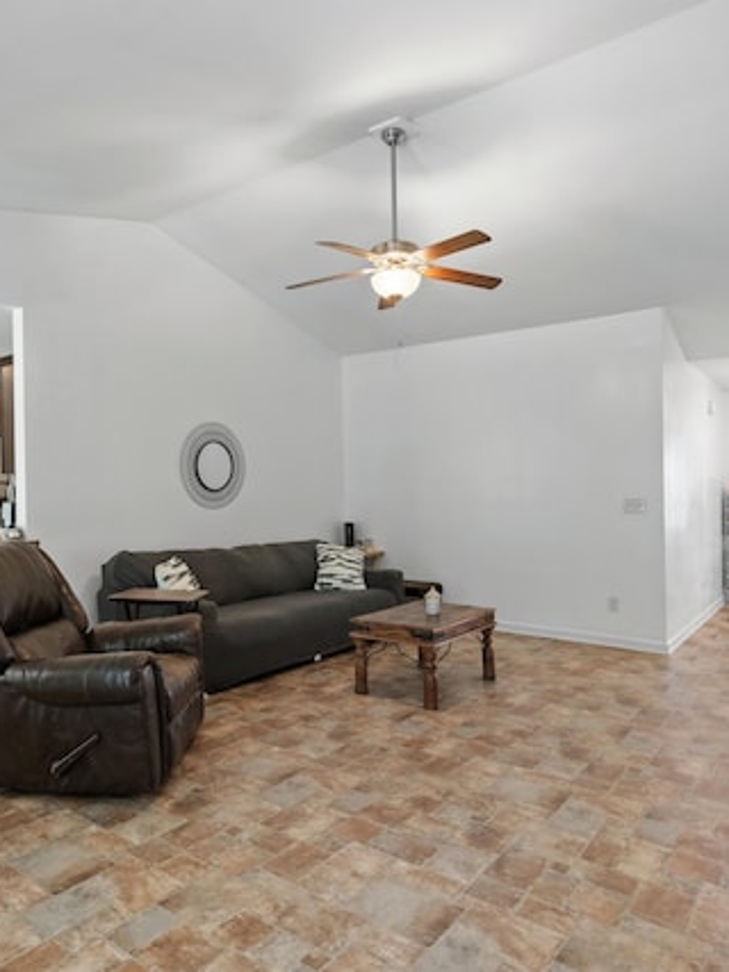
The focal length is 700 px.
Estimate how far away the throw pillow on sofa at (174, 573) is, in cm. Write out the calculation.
Endpoints: (154, 582), (199, 582)
Real size ≈ 31.6 cm
Apparent size = 199 - 154 = 45 px
Distance from the camera = focal length · real size / apparent size = 700 · 31.6 / 45 = 491.6 cm
